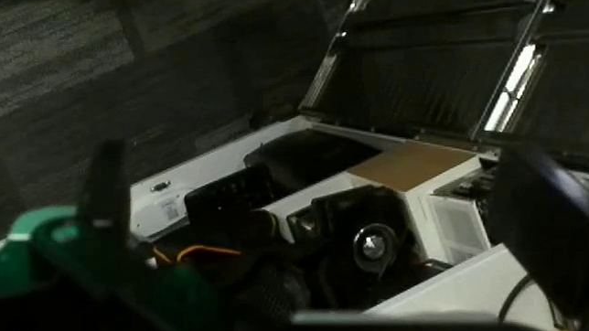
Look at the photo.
The point at 146,47 appears at a camera distance of 1.64 m.
The point at 139,63 appears at a camera distance of 1.64 m.
The point at 401,309 appears at a camera distance of 0.73 m.
